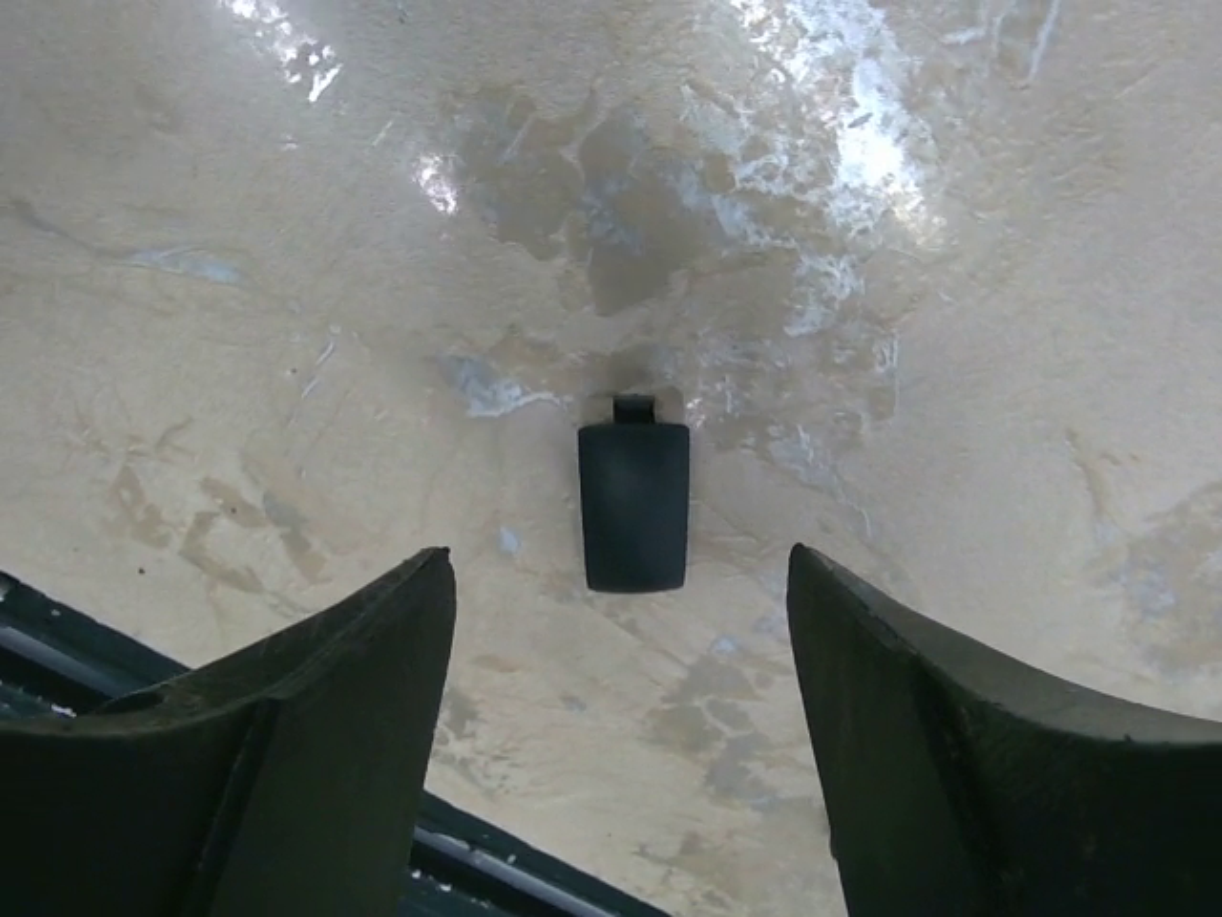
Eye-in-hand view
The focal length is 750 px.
Query: With the gripper opened to 2 inches, will the back cover at <634, 501> fit between the fingers?
(A) Yes
(B) No
Result: A
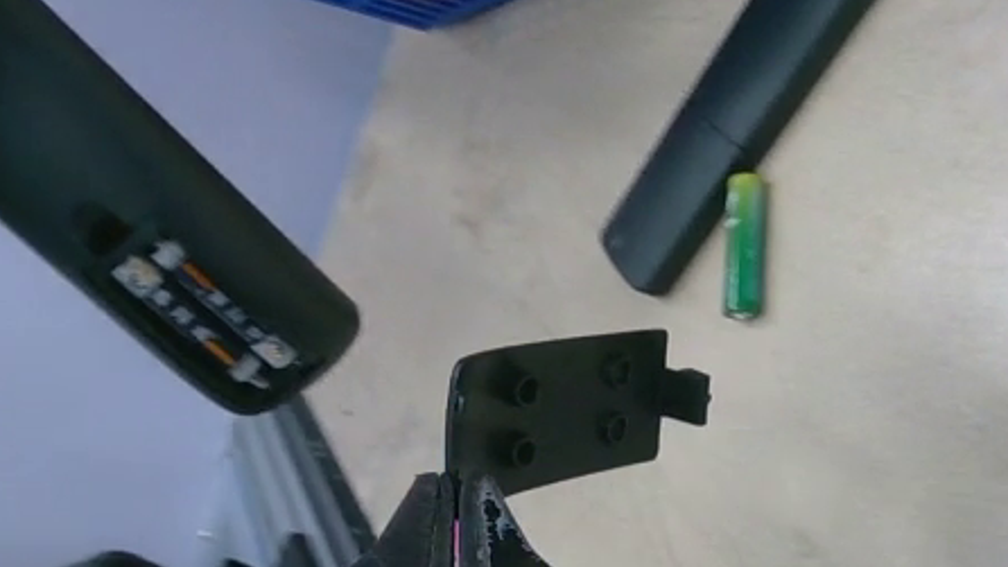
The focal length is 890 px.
Query: With the gripper opened to 2.2 inches, will the small black back cover at <568, 407> fit between the fingers?
(A) No
(B) Yes
Result: B
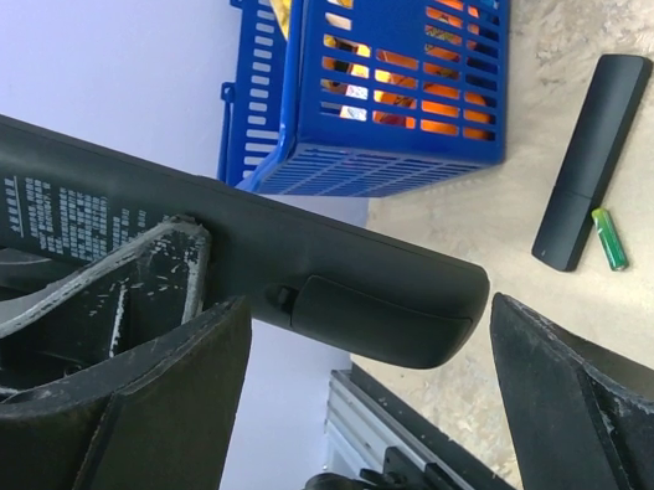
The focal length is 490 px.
Query: With the gripper opened to 0.67 inches, will the slim black bar at <590, 160> fit between the fingers?
(A) No
(B) Yes
Result: A
